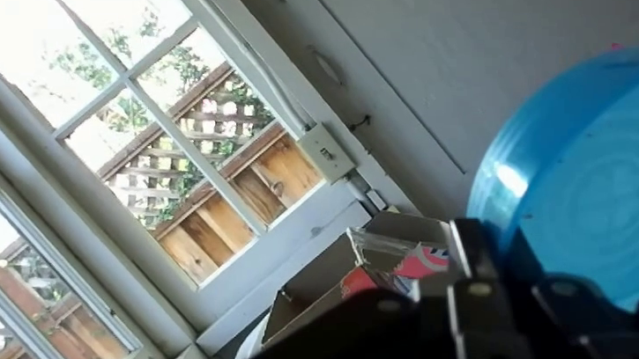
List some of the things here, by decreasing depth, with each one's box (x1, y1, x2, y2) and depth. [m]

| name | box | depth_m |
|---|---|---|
| white electrical box | [297, 124, 355, 184] | 1.237 |
| cardboard box | [263, 211, 448, 347] | 0.596 |

